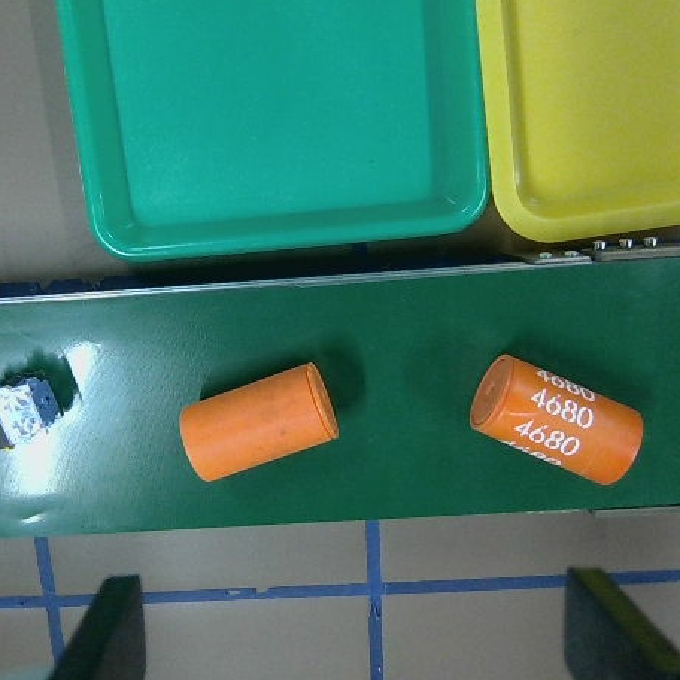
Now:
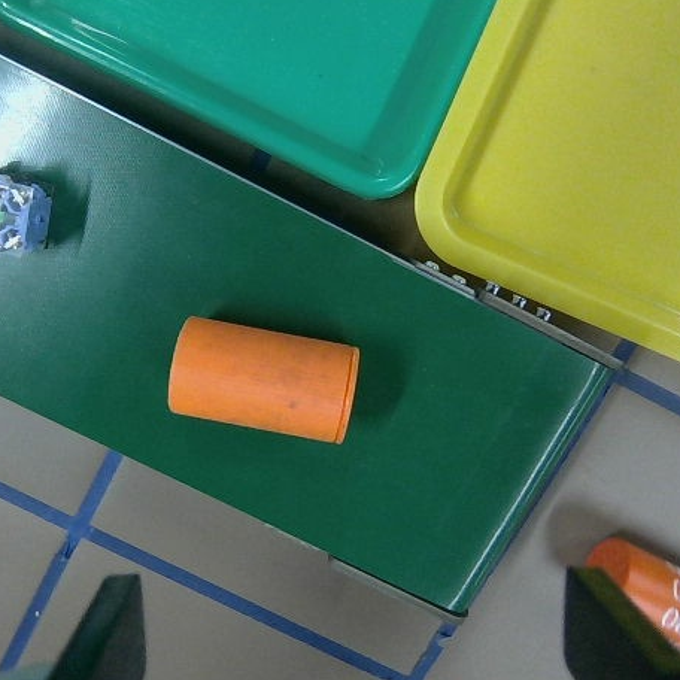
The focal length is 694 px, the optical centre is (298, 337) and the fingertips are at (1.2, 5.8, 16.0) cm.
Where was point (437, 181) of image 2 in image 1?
[507, 184]
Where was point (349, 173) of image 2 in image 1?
[433, 220]
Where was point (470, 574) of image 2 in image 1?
out of view
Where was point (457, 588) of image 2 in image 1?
out of view
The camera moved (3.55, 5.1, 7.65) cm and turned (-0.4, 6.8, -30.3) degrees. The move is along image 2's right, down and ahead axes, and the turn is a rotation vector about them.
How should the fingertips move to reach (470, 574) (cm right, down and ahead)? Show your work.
Match in image 1: out of view, so can't triangulate
Depth: about 36.0 cm
Right of the camera = (x - centre x) * depth / focal length = (470 - 298) * 36.0 / 694 = 8.9 cm
Down from the camera = (y - centre y) * depth / focal length = (574 - 337) * 36.0 / 694 = 12.3 cm
Offset = (right, down, depth) - fingertips = (8.9, 12.3, 36.0) - (1.2, 5.8, 16.0) = (7.7, 6.5, 20.0) cm
Between the fingers? no
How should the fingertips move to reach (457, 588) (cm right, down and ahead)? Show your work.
Match in image 1: out of view, so can't triangulate
Depth: about 36.2 cm
Right of the camera = (x - centre x) * depth / focal length = (457 - 298) * 36.2 / 694 = 8.3 cm
Down from the camera = (y - centre y) * depth / focal length = (588 - 337) * 36.2 / 694 = 13.1 cm
Offset = (right, down, depth) - fingertips = (8.3, 13.1, 36.2) - (1.2, 5.8, 16.0) = (7.1, 7.3, 20.2) cm
Between the fingers? no
